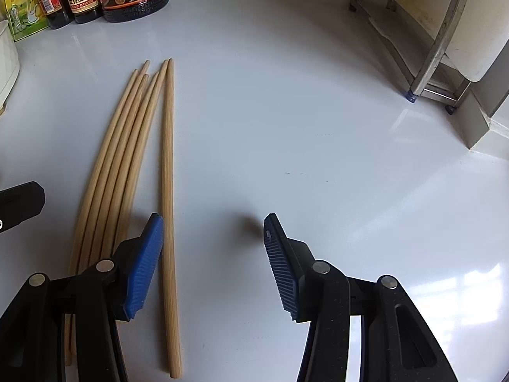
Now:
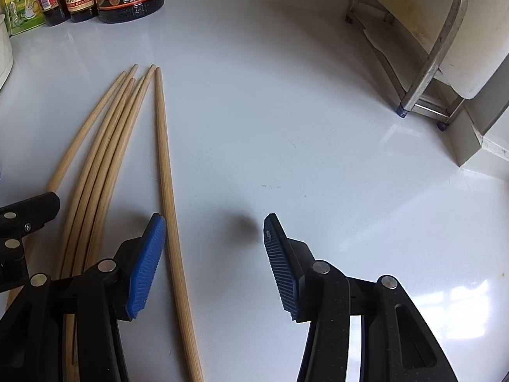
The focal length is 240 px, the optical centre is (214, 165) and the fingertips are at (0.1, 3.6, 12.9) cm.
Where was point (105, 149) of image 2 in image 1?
[115, 148]
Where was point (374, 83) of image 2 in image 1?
[383, 70]
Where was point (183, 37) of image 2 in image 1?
[192, 32]
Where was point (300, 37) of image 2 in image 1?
[307, 27]
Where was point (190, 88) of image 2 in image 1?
[202, 81]
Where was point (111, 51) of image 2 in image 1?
[118, 50]
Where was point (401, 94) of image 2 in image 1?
[410, 79]
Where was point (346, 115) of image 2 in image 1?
[357, 103]
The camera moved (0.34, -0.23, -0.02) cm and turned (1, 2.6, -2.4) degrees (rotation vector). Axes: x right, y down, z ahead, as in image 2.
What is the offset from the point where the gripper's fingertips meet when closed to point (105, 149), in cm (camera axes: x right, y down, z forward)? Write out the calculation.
In image 1: (115, 148)
Lens distortion: small
With the camera's turn undone = (115, 148) rotated by (-1, -2.6, 2.4) degrees = (103, 147)
Parallax in x = 103 - 105 = -2 px, too small to triangulate
Depth by eye ≈ 15.3 cm
Right of the camera ≈ -7.6 cm
Down from the camera ≈ -1.1 cm
Offset = (right, down, depth) - fingertips = (-7.6, -1.1, 15.3) - (0.1, 3.6, 12.9) = (-7.7, -4.7, 2.4) cm
Between the fingers? no
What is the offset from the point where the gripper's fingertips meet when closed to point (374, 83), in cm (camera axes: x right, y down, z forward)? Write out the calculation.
In image 1: (383, 70)
Lens distortion: too large to triangulate
Depth by eye ≈ 20.1 cm
Right of the camera ≈ 17.0 cm
Down from the camera ≈ -8.7 cm
Offset = (right, down, depth) - fingertips = (17.0, -8.7, 20.1) - (0.1, 3.6, 12.9) = (16.9, -12.3, 7.2) cm
Between the fingers? no
